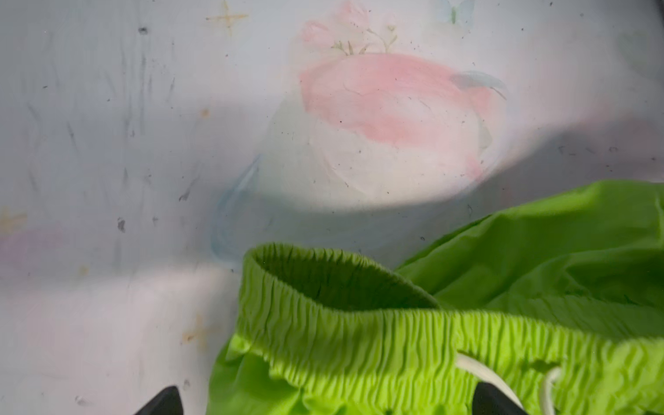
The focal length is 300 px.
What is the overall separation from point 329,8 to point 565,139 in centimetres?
23.3

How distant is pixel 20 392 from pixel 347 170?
242mm

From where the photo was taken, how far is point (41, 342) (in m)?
0.171

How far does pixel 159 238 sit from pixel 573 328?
23.6cm

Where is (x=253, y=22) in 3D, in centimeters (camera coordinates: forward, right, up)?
(24.0, -6.2, 13.5)

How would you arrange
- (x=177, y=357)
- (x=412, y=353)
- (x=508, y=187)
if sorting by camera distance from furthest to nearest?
(x=508, y=187) > (x=177, y=357) > (x=412, y=353)

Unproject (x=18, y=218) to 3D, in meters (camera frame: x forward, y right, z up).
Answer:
(0.182, -0.198, -0.006)

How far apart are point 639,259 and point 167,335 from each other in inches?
11.28

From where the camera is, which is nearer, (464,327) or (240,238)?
(464,327)

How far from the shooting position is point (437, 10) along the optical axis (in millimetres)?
275

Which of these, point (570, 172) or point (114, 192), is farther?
point (570, 172)

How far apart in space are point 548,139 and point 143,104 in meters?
0.331

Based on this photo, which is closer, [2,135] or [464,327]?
[464,327]

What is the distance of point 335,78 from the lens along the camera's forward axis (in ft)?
0.797

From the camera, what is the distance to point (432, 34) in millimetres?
269

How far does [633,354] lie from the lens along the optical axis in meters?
0.127

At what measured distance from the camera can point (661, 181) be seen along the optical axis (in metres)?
0.285

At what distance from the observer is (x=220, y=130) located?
21.7 cm

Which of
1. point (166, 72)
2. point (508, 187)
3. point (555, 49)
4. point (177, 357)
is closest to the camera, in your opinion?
point (177, 357)

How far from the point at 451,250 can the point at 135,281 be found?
213 millimetres

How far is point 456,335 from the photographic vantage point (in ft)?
0.419

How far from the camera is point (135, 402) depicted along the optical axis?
17.3 centimetres

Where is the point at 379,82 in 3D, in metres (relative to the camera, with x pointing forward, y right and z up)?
(0.250, 0.038, 0.094)
